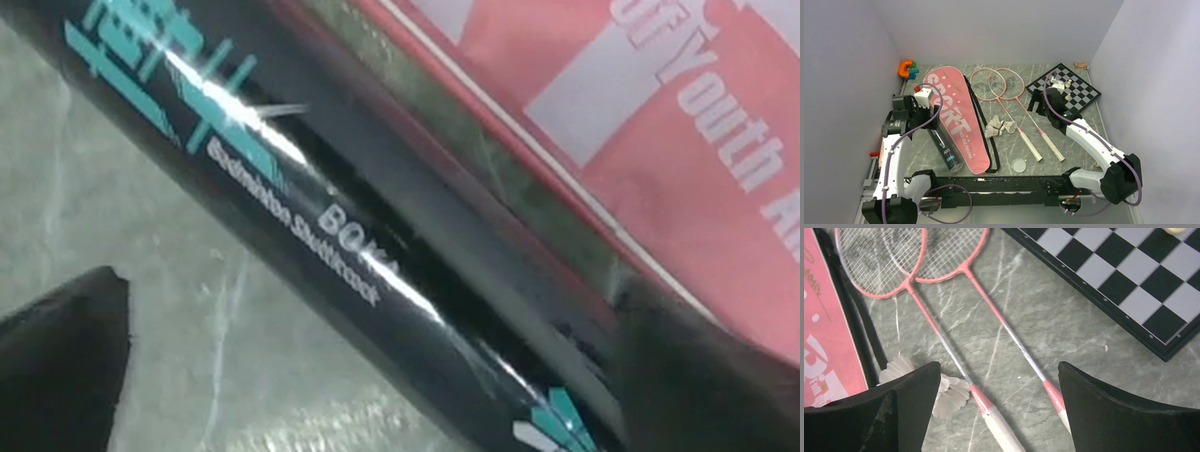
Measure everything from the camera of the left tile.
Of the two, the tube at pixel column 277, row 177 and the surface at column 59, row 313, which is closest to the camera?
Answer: surface at column 59, row 313
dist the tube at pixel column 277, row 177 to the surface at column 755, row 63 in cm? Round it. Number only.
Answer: 16
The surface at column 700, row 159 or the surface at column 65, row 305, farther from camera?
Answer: surface at column 700, row 159
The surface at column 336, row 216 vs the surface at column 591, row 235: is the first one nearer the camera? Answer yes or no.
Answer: yes
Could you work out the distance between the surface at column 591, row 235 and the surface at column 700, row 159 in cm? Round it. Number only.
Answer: 4
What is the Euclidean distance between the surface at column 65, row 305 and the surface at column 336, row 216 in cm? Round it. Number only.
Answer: 13
